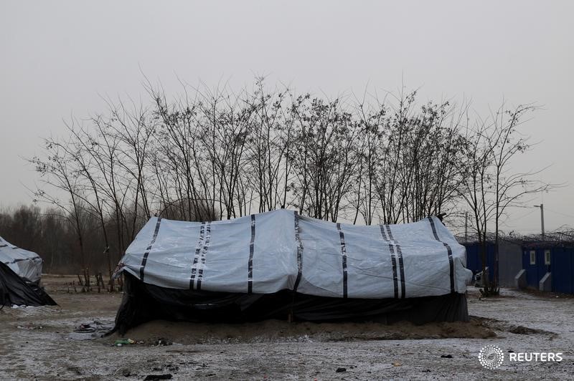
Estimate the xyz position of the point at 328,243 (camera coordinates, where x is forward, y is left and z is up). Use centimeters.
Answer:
(1144, -77, -99)

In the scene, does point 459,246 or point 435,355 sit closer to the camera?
point 435,355

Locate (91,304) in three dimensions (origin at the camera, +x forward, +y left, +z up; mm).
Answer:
(18156, 5726, -3351)

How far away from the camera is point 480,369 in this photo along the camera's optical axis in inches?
277

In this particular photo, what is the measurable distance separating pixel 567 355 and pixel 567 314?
6478 mm

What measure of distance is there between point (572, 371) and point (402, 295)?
408 centimetres

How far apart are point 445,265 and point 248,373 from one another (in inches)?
201

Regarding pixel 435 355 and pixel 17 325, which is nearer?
pixel 435 355

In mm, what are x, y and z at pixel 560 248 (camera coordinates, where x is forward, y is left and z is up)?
(22719, -10031, -2117)

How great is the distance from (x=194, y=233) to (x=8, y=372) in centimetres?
497

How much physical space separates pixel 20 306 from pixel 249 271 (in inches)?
327

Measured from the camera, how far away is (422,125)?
858 inches

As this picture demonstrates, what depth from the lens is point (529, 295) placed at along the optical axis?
73.9 ft

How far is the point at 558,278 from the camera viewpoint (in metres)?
22.7

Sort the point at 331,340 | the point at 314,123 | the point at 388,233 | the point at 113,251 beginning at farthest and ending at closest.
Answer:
the point at 113,251, the point at 314,123, the point at 388,233, the point at 331,340

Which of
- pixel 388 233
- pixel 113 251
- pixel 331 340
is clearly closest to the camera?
pixel 331 340

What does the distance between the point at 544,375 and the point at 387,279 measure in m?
4.32

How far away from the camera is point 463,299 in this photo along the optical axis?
11.2 m

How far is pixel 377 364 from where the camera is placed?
7551 millimetres

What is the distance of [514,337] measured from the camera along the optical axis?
10.1 metres

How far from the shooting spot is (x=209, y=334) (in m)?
10.4

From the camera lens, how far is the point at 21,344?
9.69 m

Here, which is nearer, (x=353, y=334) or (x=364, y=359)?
(x=364, y=359)
